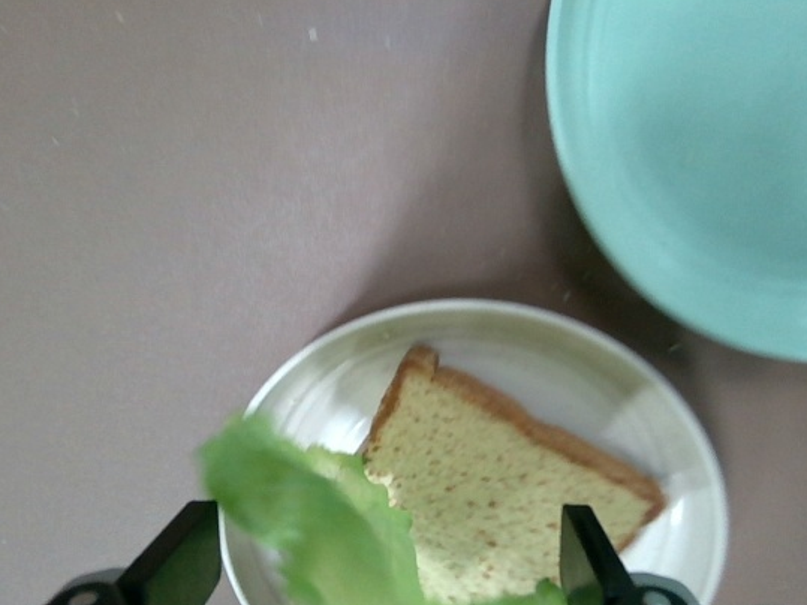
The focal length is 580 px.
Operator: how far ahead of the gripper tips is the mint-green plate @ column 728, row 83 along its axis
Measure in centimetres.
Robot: 4.7 cm from the fingertips.
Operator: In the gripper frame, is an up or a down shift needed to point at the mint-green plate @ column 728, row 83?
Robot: To aim directly at the mint-green plate @ column 728, row 83, the end effector must shift, in its own frame, up.
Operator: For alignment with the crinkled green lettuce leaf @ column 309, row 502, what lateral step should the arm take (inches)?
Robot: About 0.9 in to the left, I think.
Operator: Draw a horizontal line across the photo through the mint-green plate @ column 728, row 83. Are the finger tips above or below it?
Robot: In the photo, the finger tips are below the mint-green plate @ column 728, row 83.
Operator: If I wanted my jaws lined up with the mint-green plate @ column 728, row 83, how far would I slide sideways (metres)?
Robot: 0.111 m to the right to line up with the mint-green plate @ column 728, row 83.
